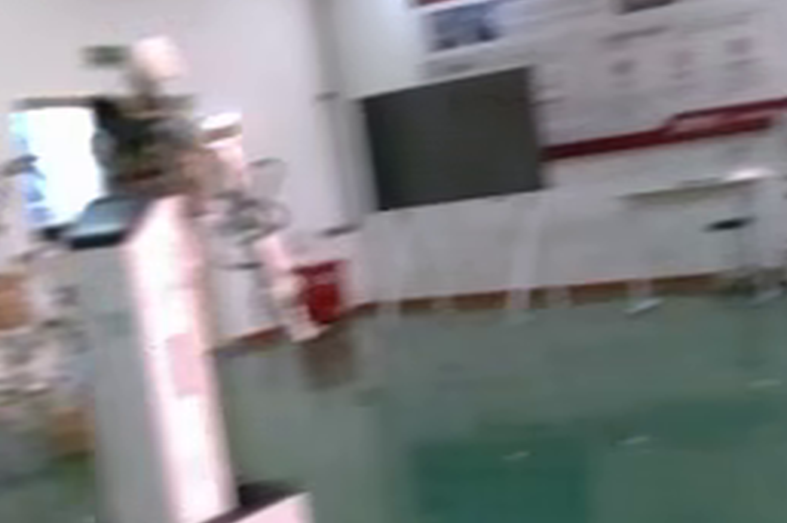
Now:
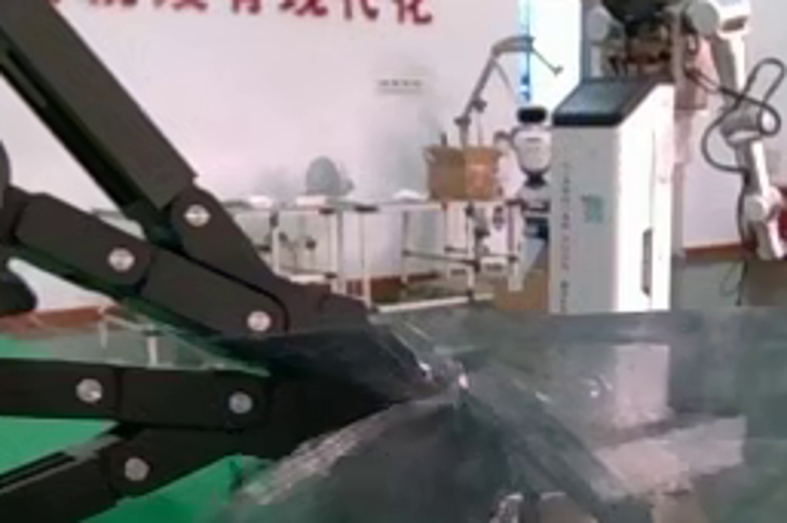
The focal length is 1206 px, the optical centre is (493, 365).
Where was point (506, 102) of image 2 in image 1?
[22, 224]
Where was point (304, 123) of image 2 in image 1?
out of view
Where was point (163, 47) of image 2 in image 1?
out of view
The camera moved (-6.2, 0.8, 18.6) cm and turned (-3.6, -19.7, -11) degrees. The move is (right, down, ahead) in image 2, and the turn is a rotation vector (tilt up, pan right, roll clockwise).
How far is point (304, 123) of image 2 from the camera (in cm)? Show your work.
Match in image 1: out of view, so can't triangulate
Depth by eye ≈ 601.4 cm
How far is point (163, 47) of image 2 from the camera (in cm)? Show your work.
Match in image 1: out of view, so can't triangulate
Depth by eye ≈ 561.1 cm
